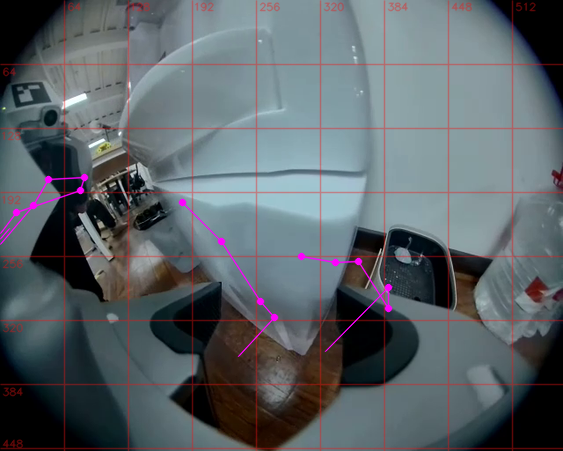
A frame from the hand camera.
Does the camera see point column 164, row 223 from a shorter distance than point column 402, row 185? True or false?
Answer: false
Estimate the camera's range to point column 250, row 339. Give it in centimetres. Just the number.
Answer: 26.2
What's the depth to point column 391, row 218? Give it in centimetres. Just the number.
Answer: 30.4
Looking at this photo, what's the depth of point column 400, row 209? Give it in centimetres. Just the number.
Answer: 27.8
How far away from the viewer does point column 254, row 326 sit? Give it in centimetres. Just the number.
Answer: 28.7
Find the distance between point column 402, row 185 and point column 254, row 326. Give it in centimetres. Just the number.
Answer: 51.3
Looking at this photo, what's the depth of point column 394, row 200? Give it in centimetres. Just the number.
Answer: 27.9
